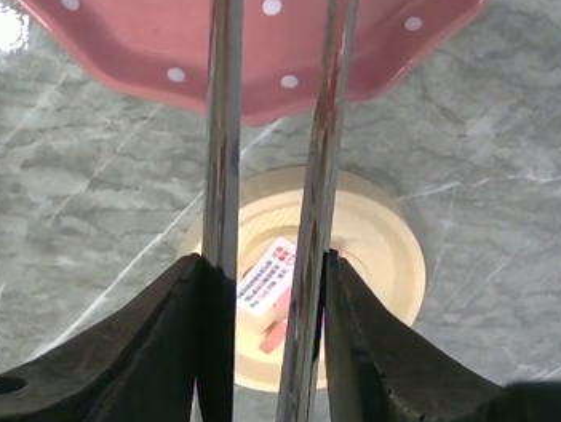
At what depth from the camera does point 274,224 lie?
27.2 cm

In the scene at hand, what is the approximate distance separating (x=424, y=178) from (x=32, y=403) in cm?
24.3

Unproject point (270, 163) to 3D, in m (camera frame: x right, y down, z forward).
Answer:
(-0.004, -0.021, 0.274)

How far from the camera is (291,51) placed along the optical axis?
0.786ft

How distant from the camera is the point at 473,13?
0.749 ft

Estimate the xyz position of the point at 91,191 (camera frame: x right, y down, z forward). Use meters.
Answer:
(-0.080, -0.009, 0.268)

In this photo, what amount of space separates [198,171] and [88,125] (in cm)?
4.9

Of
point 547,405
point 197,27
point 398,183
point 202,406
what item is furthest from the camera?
point 398,183

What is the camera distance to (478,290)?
328 mm

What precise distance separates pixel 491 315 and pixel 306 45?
18.7 centimetres

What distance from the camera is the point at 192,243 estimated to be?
277 millimetres

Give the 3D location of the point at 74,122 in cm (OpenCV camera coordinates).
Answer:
(-8.3, -3.6, 25.1)

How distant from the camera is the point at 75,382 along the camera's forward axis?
0.077 metres

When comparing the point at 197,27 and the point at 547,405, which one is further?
the point at 197,27

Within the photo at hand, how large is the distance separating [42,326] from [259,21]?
0.176 m

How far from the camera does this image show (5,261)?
278 mm

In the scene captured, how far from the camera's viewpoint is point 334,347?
121 millimetres

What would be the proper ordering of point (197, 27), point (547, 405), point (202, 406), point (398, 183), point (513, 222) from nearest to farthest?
point (547, 405) → point (202, 406) → point (197, 27) → point (398, 183) → point (513, 222)

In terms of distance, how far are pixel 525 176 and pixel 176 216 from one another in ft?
0.537

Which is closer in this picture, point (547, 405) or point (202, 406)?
point (547, 405)

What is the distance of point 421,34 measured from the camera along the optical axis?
9.27 inches

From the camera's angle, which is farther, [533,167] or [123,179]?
[533,167]

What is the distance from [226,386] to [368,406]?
0.208 feet
